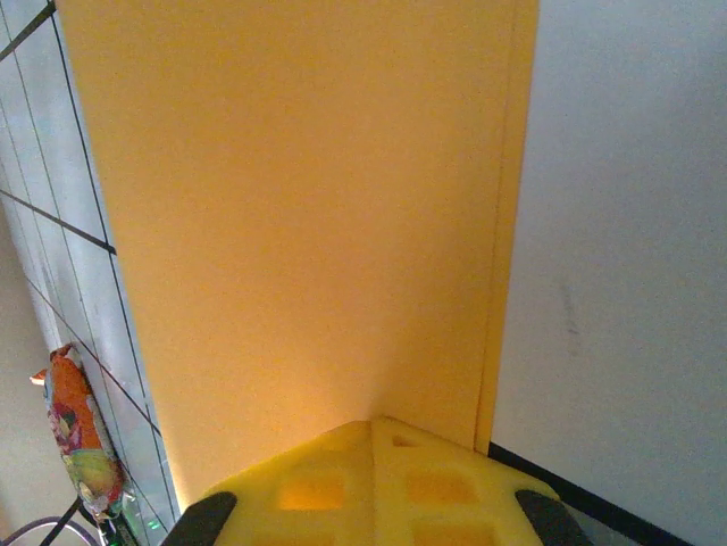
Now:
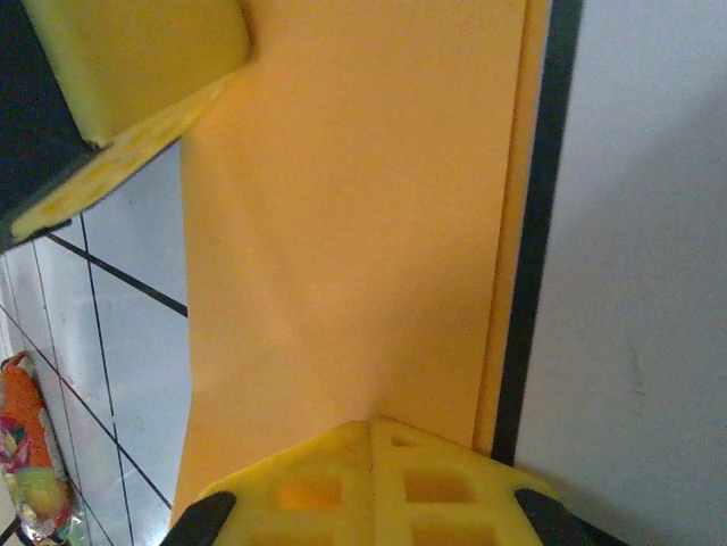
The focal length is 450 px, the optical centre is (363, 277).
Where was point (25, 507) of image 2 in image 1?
[81, 485]
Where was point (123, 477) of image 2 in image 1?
[160, 456]
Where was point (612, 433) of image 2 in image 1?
[559, 392]
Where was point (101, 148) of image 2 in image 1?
moved
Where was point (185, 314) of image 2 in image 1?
moved
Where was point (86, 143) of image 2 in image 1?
moved
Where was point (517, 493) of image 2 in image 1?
on the gripper
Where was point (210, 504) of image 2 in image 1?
on the gripper
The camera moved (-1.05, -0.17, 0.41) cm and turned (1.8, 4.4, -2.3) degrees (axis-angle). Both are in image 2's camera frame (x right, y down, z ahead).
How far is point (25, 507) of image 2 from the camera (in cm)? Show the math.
Same point in image 1: (81, 485)
Lens distortion: small
Without the rotation = (81, 485) rotated by (-1.8, -4.4, 2.3) degrees = (16, 501)
Parallax in x = 16 - 25 = -9 px, too small to triangulate
Depth by eye ≈ 32.5 cm
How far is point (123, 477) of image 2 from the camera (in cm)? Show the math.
Same point in image 1: (160, 456)
Lens distortion: small
Without the rotation = (160, 456) rotated by (-1.8, -4.4, 2.3) degrees = (106, 471)
Parallax in x = 106 - 123 = -17 px
Pixels from centre = 106 - 363 = -257 px
Depth = (focal length · move right - pixels from centre · move ahead) / parallax = (450 · (-1.05) - (-257) · 0.41) / (-17) = (-472.5 - (-105.37)) / (-17) = -367.13 / (-17) = 21.6 cm
